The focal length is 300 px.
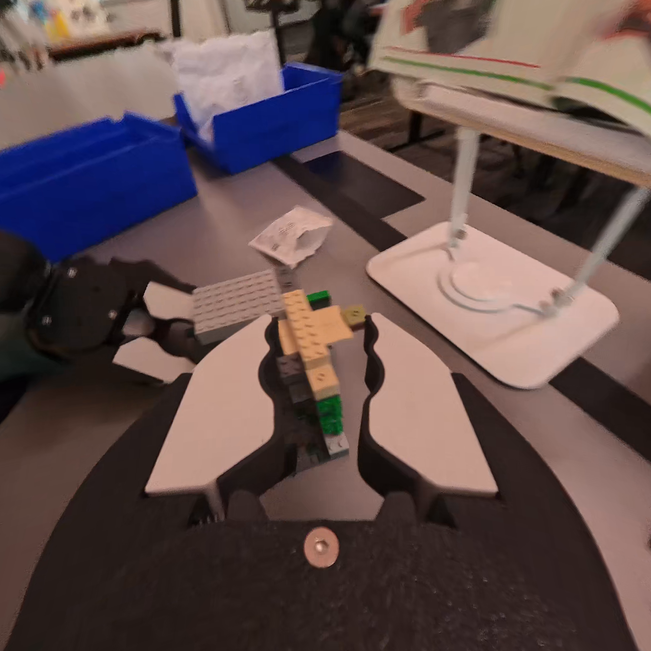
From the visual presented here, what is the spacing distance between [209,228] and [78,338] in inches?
11.77

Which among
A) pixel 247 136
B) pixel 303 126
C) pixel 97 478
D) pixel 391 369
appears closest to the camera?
pixel 97 478

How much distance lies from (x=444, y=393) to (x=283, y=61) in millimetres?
4200

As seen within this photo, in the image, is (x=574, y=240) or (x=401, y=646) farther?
(x=574, y=240)

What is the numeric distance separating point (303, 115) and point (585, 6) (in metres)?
0.523

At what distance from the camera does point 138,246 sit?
459 millimetres

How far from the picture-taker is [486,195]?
1.807m

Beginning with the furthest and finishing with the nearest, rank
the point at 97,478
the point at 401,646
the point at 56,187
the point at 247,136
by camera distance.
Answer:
the point at 247,136, the point at 56,187, the point at 97,478, the point at 401,646

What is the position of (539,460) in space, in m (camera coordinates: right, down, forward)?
(0.048, 0.031, 0.067)

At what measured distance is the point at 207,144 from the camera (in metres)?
0.564

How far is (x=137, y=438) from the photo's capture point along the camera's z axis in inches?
2.77

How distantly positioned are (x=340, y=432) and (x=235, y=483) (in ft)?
0.577

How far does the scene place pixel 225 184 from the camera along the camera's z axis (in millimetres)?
571

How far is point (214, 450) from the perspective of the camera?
68mm

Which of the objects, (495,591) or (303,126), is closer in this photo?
(495,591)

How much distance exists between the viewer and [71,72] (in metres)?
1.166

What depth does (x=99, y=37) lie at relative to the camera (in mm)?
2041

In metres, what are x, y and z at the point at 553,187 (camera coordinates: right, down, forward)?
(1.324, -0.796, 1.796)

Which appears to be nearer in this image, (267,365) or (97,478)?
(97,478)

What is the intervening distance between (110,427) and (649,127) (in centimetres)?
40.3

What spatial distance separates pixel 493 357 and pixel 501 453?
242 millimetres

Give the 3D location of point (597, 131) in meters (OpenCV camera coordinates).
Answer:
(0.152, -0.108, 0.175)

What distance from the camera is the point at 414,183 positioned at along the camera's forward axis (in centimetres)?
51.4
